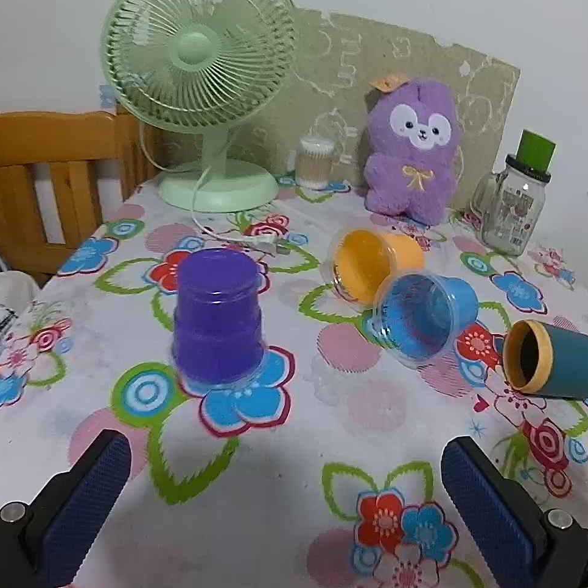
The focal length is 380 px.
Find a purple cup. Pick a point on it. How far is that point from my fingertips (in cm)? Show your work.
Where the fingertips would meet: pixel (283, 423), depth ~ 13.1 cm
Purple cup: pixel (218, 322), depth ~ 23.3 cm
Forward = object depth - fingertip depth = 23.3 - 13.1 = 10.2 cm
Right of the fingertips ~ -4.1 cm
Down from the fingertips ~ -3.7 cm
Straight-line distance = sqrt(forward**2 + right**2 + down**2) = sqrt(10.2**2 + (-4.1)**2 + (-3.7)**2) = 11.6 cm
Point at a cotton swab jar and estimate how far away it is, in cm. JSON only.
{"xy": [315, 162], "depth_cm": 53.7}
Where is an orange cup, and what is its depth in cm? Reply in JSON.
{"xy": [372, 264], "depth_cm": 35.5}
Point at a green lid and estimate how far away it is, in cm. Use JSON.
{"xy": [535, 150], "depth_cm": 38.8}
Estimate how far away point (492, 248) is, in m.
0.494
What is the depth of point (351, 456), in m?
0.236
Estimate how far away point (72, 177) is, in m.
0.585
